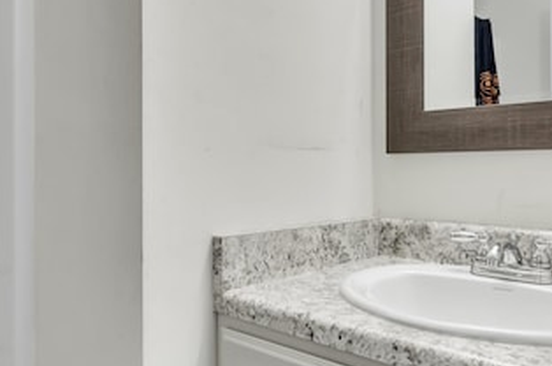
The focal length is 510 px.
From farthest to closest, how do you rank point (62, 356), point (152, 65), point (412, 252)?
1. point (412, 252)
2. point (62, 356)
3. point (152, 65)

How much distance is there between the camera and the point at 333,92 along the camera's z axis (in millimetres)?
1161

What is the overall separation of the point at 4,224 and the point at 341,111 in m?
0.78

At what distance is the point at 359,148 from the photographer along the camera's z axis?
124 cm

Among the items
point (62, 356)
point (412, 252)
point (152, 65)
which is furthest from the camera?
point (412, 252)

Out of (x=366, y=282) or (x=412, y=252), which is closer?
(x=366, y=282)

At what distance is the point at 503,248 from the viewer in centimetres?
94

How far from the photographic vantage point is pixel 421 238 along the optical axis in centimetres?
115

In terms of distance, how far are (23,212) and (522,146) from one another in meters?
1.02

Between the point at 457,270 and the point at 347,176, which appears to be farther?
the point at 347,176

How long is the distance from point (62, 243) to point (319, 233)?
51cm

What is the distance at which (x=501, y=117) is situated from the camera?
42.1 inches

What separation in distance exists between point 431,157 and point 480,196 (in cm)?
14

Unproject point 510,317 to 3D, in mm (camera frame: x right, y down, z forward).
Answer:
(409, 235, 901)

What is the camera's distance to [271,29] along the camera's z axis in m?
1.00

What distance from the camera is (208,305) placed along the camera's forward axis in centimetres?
89

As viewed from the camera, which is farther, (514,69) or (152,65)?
(514,69)

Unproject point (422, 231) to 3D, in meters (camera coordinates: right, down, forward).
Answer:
(0.32, 0.11, 1.14)

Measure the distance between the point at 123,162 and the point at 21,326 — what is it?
0.49 meters

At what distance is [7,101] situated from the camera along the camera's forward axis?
105 cm

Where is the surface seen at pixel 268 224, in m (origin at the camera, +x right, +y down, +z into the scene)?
(-0.02, 0.08, 0.99)

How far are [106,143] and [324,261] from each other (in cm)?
50

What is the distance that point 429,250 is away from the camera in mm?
1135
